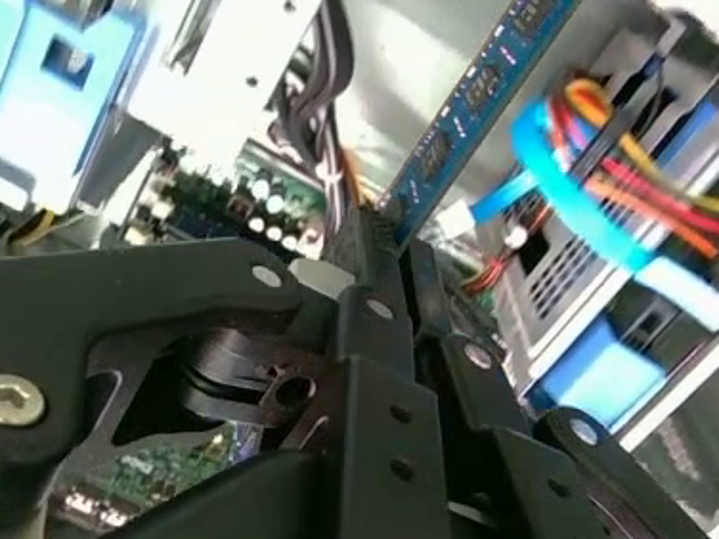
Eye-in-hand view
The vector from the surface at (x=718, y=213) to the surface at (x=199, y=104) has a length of 0.138 m.
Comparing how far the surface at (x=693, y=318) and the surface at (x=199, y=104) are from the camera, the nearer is the surface at (x=199, y=104).
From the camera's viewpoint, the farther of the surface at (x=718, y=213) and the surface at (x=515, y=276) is the surface at (x=515, y=276).
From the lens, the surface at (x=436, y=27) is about 0.341 m away.
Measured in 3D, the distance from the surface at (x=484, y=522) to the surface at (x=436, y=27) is 0.283 m.
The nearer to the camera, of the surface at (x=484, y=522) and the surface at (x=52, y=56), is the surface at (x=484, y=522).
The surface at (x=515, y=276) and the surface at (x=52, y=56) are 0.187 m apart.
